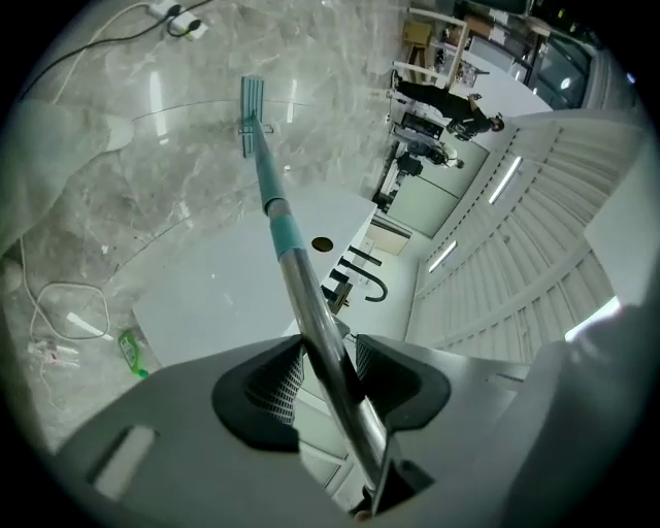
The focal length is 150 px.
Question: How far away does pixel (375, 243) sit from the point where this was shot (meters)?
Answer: 5.574 meters.

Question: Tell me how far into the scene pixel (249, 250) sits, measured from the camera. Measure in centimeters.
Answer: Close to 64.1 centimeters.

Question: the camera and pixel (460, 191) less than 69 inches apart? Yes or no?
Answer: no

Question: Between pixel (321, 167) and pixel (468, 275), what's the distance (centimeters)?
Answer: Straight line: 365.6 centimeters.

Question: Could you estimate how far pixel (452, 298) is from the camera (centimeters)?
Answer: 297.5 centimeters from the camera.

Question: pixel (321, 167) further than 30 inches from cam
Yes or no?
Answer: yes

